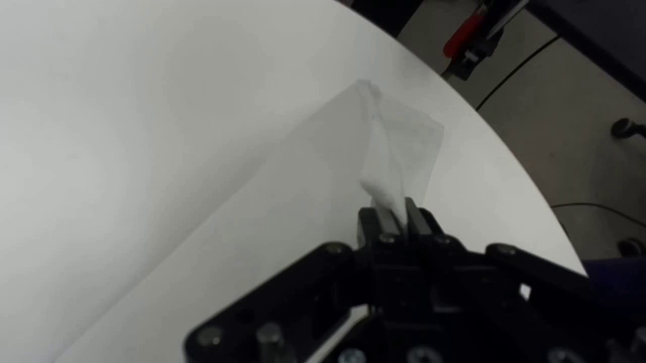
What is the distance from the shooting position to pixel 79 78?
26.4 cm

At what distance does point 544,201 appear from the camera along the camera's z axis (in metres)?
0.323

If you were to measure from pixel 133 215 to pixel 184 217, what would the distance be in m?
0.033

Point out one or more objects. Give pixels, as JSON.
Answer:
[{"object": "white cloth", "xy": [303, 201]}]

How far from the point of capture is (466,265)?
10.9 cm

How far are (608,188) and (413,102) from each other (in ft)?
5.199

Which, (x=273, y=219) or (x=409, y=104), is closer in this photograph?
(x=273, y=219)

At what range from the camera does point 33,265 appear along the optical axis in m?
0.235

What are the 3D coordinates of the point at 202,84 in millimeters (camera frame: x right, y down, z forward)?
(-91, -74, 281)

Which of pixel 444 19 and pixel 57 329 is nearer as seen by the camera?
pixel 57 329

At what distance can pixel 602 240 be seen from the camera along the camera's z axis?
1.422 m

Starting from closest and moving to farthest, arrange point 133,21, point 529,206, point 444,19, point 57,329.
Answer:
point 57,329, point 133,21, point 529,206, point 444,19

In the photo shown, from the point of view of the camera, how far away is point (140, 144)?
263 mm

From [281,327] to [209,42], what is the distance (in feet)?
0.849

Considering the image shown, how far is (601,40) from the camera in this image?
303mm

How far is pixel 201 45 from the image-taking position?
11.34 inches

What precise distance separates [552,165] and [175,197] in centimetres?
155.5

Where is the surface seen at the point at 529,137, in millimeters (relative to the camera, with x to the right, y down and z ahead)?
(807, -172, 1445)
